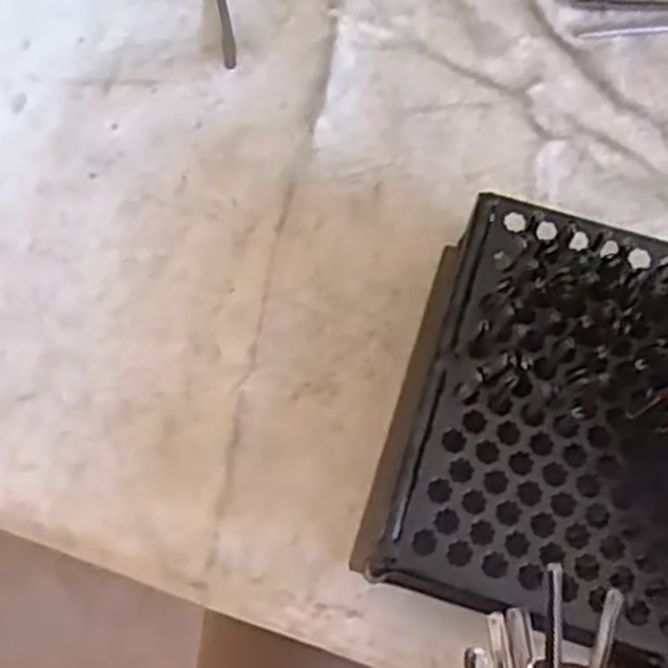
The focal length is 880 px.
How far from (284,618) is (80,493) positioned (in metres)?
0.094

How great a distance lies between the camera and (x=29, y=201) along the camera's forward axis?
391mm

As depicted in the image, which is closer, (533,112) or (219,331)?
(219,331)

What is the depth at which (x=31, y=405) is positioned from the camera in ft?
1.167

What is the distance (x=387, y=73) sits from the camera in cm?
41.9

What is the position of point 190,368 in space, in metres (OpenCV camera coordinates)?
(-0.060, 0.014, 0.363)

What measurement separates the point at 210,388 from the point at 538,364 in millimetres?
134

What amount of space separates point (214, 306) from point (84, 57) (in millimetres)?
143

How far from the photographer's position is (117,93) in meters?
0.410

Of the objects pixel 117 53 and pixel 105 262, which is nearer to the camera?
pixel 105 262

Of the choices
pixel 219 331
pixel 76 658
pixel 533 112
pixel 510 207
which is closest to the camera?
pixel 510 207

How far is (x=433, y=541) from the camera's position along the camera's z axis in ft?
0.928

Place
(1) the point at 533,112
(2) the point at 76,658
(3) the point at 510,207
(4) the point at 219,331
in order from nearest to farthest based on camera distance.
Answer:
(3) the point at 510,207, (4) the point at 219,331, (1) the point at 533,112, (2) the point at 76,658

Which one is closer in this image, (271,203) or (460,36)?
(271,203)

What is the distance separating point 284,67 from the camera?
0.414 m

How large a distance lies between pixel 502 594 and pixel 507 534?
19 millimetres

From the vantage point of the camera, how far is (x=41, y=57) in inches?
16.23

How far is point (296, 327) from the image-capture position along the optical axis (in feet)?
1.222

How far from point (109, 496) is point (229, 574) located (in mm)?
56

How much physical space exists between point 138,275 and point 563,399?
186 millimetres

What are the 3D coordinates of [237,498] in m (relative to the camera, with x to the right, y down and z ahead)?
(-0.038, 0.065, 0.345)

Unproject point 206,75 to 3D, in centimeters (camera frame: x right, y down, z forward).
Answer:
(-6.0, -12.2, 41.4)

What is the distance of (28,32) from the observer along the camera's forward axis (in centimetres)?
41.6
